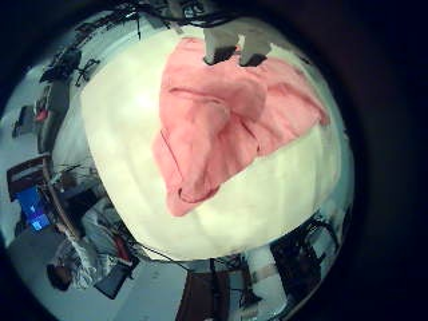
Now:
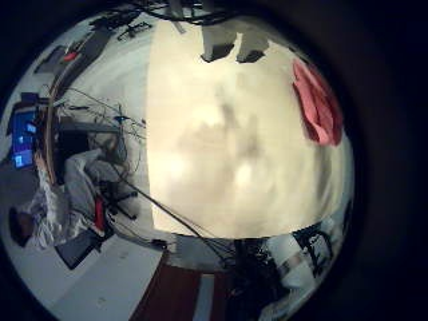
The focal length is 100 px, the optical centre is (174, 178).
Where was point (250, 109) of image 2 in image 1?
[162, 190]
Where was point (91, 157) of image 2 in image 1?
[100, 208]
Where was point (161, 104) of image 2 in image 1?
[117, 200]
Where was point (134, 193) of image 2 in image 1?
hidden
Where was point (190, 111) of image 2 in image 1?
[132, 202]
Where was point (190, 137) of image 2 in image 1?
[139, 215]
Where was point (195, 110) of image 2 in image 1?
[134, 201]
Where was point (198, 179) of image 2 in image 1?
[155, 234]
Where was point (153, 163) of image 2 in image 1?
[130, 229]
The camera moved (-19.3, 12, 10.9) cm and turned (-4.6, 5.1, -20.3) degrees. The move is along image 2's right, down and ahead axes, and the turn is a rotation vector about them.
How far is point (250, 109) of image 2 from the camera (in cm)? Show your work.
In image 1: (162, 190)
Lens distortion: too large to triangulate
Depth by eye ≈ 12.8 cm
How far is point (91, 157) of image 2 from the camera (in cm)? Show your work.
In image 1: (100, 208)
Lens distortion: too large to triangulate
Depth by eye ≈ 62.2 cm
